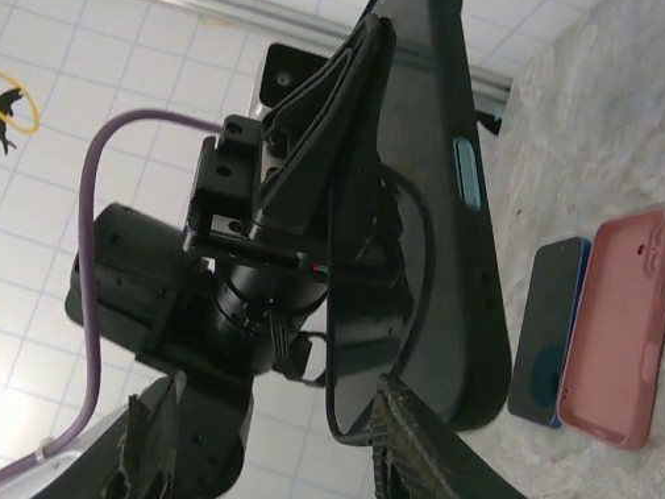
Suppose you trimmed away the right half of the picture. Would most of the dark blue phone at (x=551, y=327) remain?
No.
Turn this picture upside down. Is the dark blue phone at (x=551, y=327) then on the left or right of the cased phone at (x=425, y=175)?
Left.
If the right half of the photo were blacked out, could you still see the part of the pink case at (x=624, y=327)?
No.
Towing the dark blue phone at (x=551, y=327) and the cased phone at (x=425, y=175) away from the lens together, is the dark blue phone at (x=551, y=327) the trailing one?
No.
Sorting the cased phone at (x=425, y=175) and the dark blue phone at (x=551, y=327) by pixel row counted from the top, largest first, which ends up first in the list: the cased phone at (x=425, y=175) or the dark blue phone at (x=551, y=327)?
The dark blue phone.
